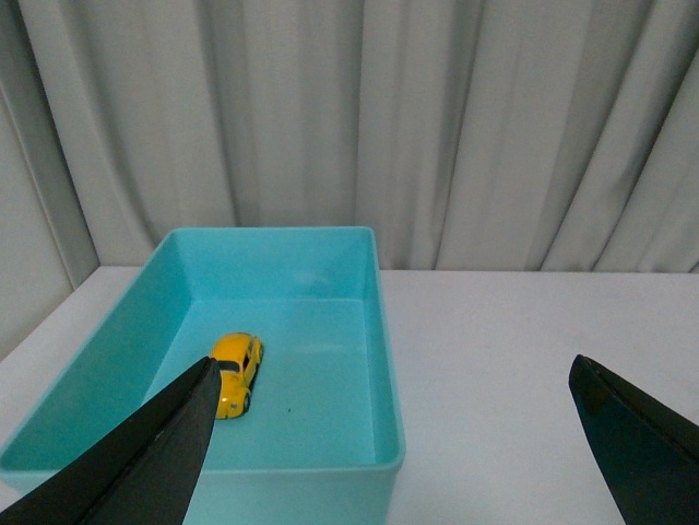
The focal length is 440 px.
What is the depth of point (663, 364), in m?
0.473
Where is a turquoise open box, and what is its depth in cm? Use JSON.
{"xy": [388, 362], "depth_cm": 29.9}
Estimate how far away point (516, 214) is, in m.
0.527
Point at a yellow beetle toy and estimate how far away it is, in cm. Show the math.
Position in the image: (237, 373)
Opposite edges: (236, 333), (236, 417)
Size in pixels = 417 − 333 = 84 px
Physical size ≈ 7.7 cm
Depth = focal length × physical size / size in pixels = 440 × 7.7 / 84 = 40.3 cm
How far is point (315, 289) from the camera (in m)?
0.537
